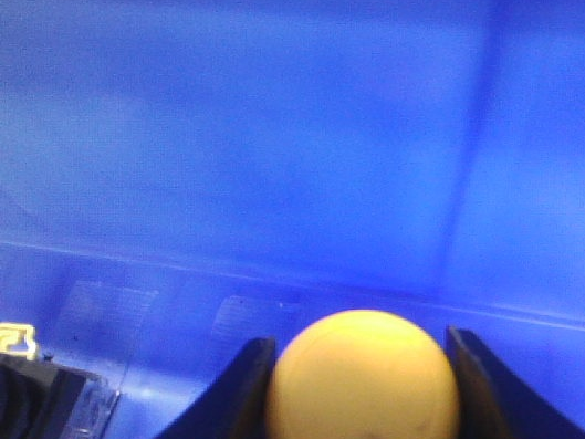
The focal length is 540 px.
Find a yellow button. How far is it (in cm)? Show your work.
Location: (362, 407)
Edges: (267, 409), (458, 409)
Size in the image = 458 − 267 = 191 px
True size ≈ 3.4 cm
Distance from the camera = focal length × true size ÷ size in the image = 540 × 3.4 ÷ 191 = 9.6 cm
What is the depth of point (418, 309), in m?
0.182
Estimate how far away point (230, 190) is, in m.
0.154
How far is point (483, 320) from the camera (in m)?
0.178
